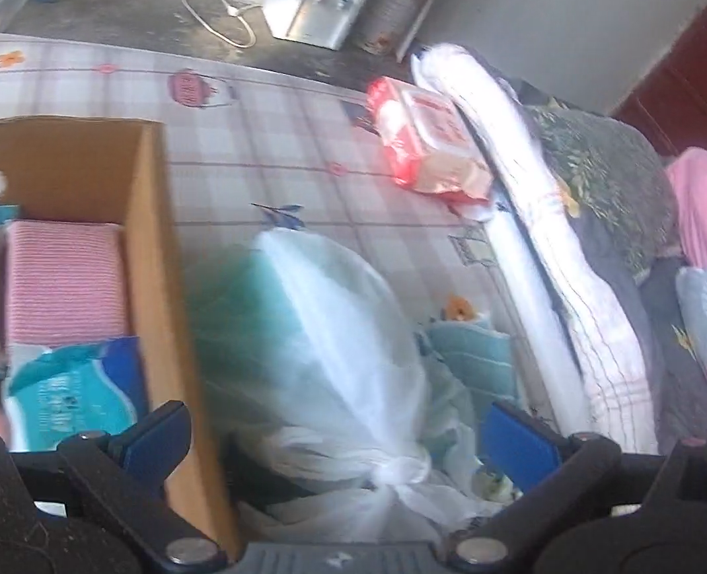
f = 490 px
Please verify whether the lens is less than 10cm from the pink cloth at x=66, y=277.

Nope.

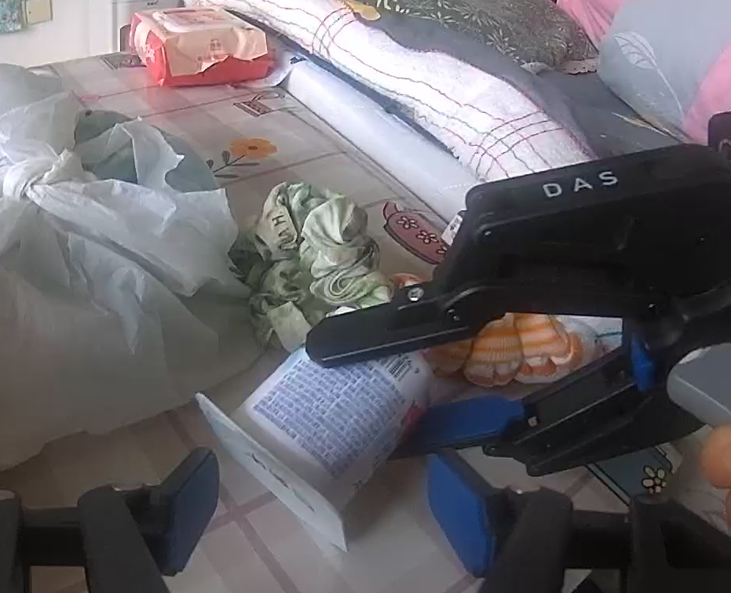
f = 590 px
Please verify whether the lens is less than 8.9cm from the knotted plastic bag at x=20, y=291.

Nope.

